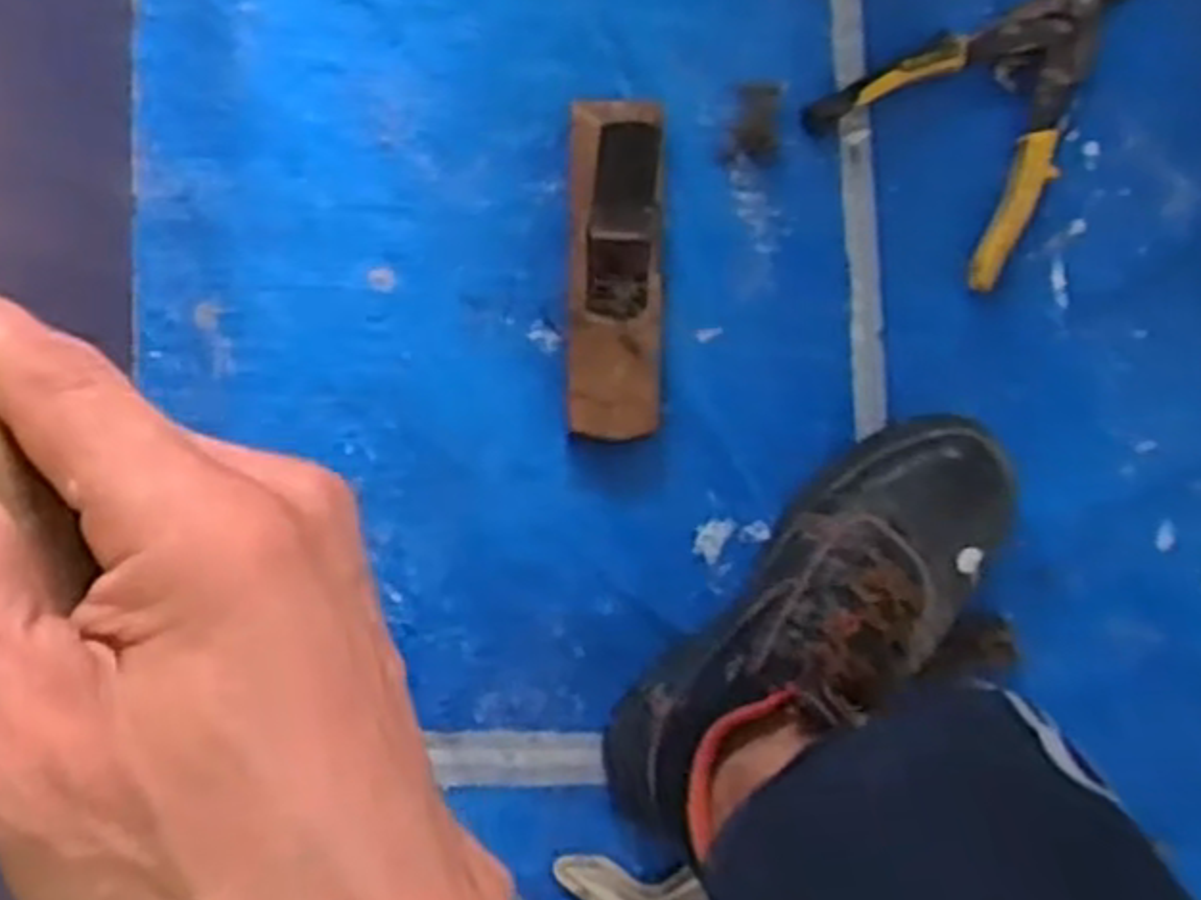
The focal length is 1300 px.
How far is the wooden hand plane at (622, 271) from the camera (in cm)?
71.6
